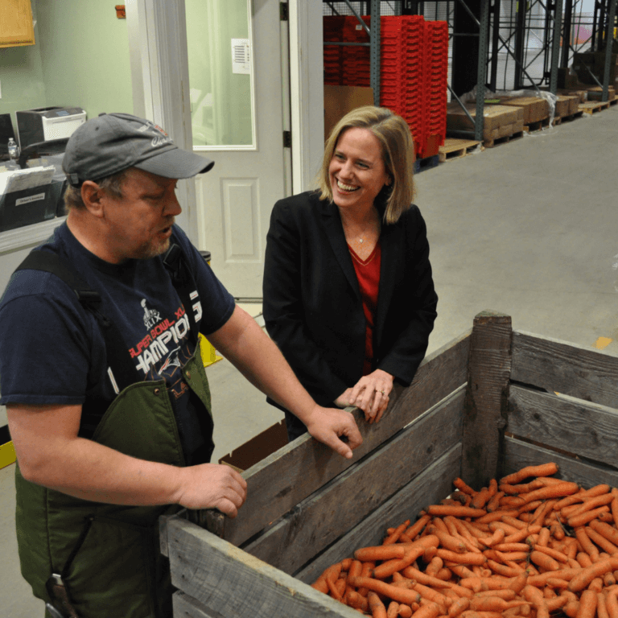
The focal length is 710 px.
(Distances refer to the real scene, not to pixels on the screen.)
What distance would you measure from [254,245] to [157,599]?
421 cm

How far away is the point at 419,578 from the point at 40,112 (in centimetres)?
362

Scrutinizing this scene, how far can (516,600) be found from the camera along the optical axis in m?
1.92

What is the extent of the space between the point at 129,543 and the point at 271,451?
1698 millimetres

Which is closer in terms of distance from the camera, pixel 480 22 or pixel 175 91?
pixel 175 91

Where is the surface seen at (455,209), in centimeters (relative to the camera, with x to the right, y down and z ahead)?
(173, -117, 838)

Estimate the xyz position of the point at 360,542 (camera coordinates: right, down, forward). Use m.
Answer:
(0.15, 0.69, 2.10)

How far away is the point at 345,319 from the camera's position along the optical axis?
6.98 feet

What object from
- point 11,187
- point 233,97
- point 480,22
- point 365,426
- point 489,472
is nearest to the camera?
point 365,426

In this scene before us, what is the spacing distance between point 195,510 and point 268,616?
0.25 meters

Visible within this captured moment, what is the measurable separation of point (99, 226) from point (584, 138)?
503 inches

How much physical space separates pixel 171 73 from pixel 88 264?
9.94ft

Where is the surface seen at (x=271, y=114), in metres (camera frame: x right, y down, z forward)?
(-0.28, -1.45, 5.28)

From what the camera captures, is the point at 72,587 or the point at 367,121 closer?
the point at 72,587

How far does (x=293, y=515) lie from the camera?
1.77m

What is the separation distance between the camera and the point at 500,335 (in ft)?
7.81

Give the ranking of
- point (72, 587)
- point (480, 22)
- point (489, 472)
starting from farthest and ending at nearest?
point (480, 22), point (489, 472), point (72, 587)

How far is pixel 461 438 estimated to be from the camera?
99.5 inches

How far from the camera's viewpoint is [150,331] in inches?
57.8

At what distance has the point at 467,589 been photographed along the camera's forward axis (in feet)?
6.57

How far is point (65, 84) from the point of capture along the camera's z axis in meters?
4.52

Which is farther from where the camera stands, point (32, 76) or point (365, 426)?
point (32, 76)

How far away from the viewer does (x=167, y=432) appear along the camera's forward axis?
1480mm
